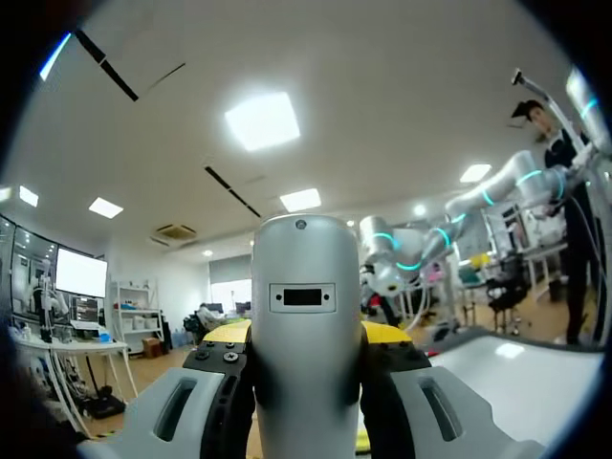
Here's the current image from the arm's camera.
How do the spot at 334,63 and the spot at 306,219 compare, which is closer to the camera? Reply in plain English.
That would be the spot at 306,219.
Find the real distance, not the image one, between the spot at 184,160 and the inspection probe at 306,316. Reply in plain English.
About 2.52 m, straight-line.
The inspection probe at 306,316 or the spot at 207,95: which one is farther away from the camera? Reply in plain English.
The spot at 207,95 is farther.
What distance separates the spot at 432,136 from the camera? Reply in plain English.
It's roughly 2.14 m from the lens.
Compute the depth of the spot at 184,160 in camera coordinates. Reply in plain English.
About 1.90 m from the camera.
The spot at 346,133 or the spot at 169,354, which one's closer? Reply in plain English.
Closer: the spot at 346,133
